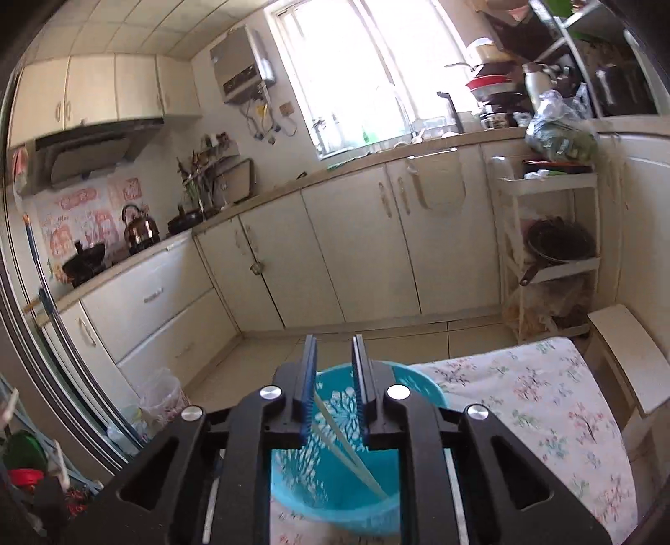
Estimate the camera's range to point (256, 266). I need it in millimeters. It's roughly 1261 mm from the lens.
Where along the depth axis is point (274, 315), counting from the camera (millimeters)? Its depth is about 1408 mm.
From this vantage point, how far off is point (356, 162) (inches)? About 36.3 in.
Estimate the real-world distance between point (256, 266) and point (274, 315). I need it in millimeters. Approximately 308 mm.
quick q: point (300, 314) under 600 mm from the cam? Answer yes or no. No.
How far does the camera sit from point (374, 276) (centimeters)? About 111.6 cm.
